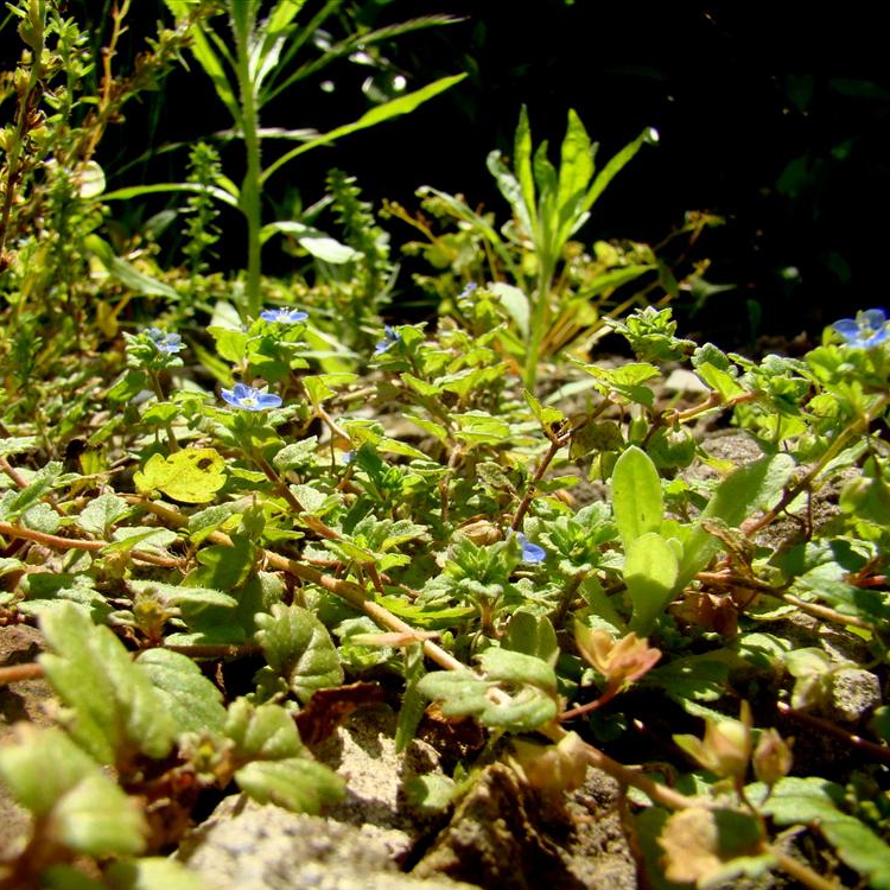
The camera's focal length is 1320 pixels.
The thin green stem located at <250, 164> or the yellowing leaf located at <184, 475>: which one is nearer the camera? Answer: The yellowing leaf, I think.
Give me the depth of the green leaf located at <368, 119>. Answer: Depth: 12.5 inches.
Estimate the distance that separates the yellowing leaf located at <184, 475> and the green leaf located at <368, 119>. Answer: Best guess: 5.9 inches.
